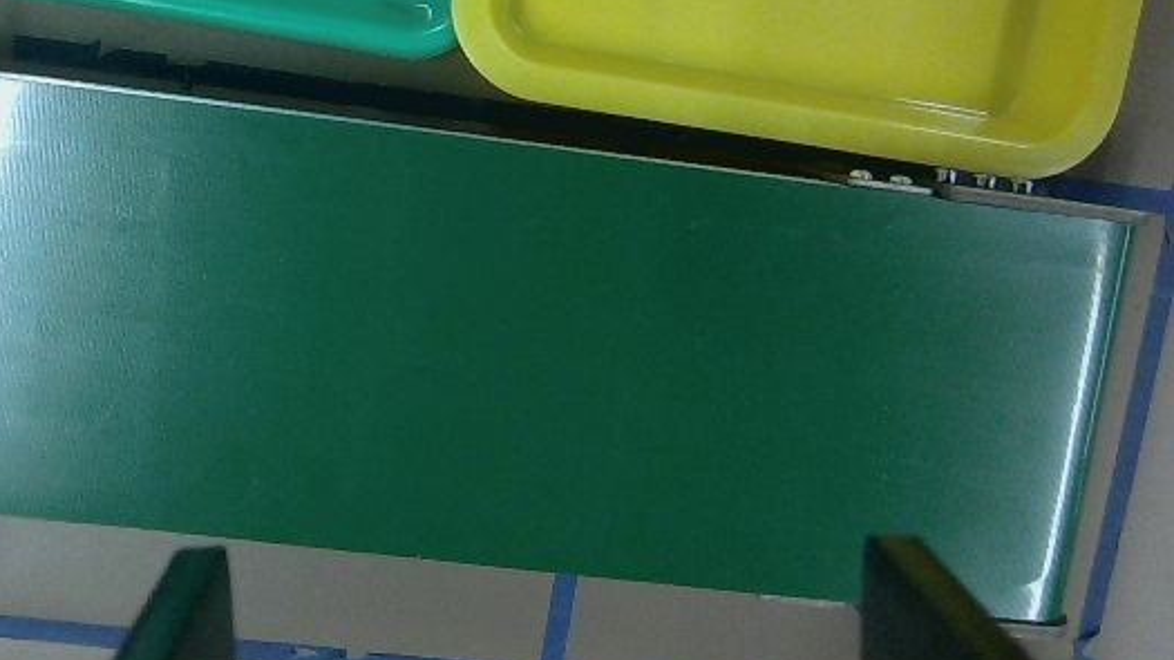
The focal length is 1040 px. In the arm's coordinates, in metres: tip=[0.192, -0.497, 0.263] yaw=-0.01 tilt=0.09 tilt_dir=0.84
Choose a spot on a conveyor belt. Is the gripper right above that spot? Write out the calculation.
Conveyor belt: at (417, 325)
Where the gripper would land: (467, 332)
Error right in the picture ≈ -0.017 m
Error up in the picture ≈ 0.003 m
Picture right, in the arm's axes = (cos(yaw), sin(yaw)) = (cos(-0.01), sin(-0.01)) = (1.000, -0.010)
Picture up, in the arm's axes = (-sin(yaw), cos(yaw)) = (0.010, 1.000)
Move = error right · picture right + error up · picture up = -0.017 · (1.000, -0.010) + 0.003 · (0.010, 1.000) = (-0.017, 0.003) m
Goal = tip + move = (0.192, -0.497) + (-0.017, 0.003) = (0.175, -0.494) m
Length of the move = √((-0.017)² + 0.003²) = 0.017 m
Lined up (within 0.02 m)? 0.017 < 0.02, so yes
